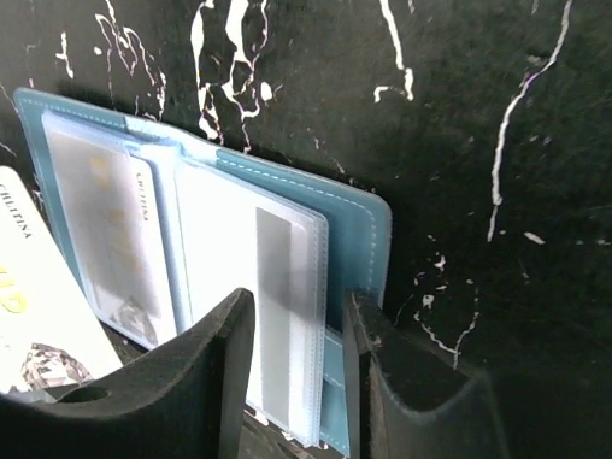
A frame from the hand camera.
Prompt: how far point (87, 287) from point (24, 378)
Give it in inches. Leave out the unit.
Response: 2.1

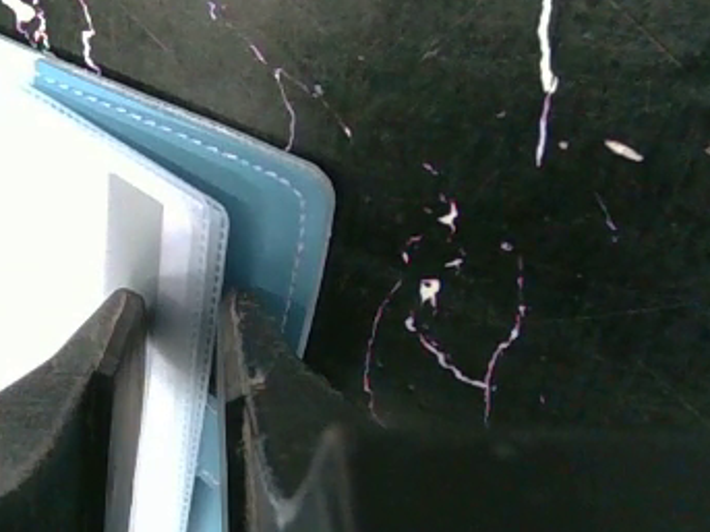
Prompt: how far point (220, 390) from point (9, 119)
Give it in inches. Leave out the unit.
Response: 2.4

